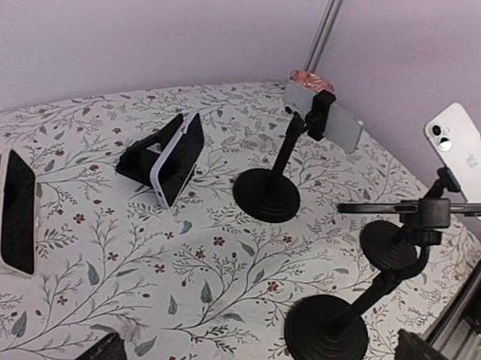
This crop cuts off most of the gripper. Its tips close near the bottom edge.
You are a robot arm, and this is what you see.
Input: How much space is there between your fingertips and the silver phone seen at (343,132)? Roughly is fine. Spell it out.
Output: forty-three centimetres
